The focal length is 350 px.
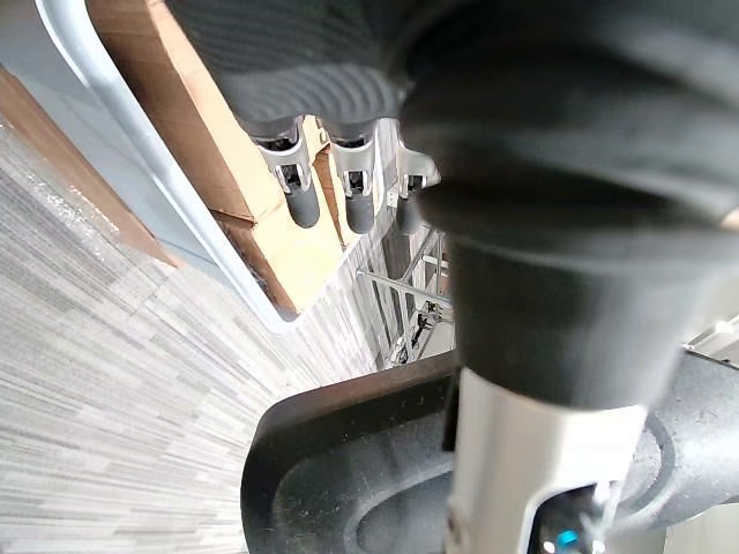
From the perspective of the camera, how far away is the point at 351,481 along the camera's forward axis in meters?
0.163

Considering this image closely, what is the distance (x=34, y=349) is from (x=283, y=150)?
0.921 metres

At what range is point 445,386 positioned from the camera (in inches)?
5.94

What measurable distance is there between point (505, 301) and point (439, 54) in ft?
0.140

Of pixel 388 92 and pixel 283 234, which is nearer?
pixel 388 92

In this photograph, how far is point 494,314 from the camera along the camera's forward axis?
6.6 cm

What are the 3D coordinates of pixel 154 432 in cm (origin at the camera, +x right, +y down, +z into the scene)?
(-69.8, 45.7, 107.3)

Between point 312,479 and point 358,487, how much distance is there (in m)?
0.022

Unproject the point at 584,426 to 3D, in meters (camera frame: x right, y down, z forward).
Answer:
(0.039, 0.027, 0.065)

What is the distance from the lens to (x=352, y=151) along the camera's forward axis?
0.430ft

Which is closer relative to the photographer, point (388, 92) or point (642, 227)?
point (642, 227)

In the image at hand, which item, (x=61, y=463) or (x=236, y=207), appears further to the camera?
(x=61, y=463)

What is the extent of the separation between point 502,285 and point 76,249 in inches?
37.06

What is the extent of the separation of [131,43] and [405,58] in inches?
15.49

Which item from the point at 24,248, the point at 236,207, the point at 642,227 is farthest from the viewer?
the point at 24,248

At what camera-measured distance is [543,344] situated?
6.2 centimetres

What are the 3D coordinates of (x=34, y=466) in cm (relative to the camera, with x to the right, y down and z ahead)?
(-80.0, 42.3, 78.6)

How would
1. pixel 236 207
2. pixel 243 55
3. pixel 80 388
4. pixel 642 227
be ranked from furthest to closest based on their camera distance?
pixel 80 388 > pixel 236 207 > pixel 243 55 > pixel 642 227

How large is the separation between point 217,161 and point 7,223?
1.655 ft

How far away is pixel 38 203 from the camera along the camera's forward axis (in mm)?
641

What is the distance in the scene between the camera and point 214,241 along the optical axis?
486 millimetres

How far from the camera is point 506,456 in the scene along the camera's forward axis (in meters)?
0.072

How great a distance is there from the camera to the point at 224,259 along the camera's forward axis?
515 millimetres
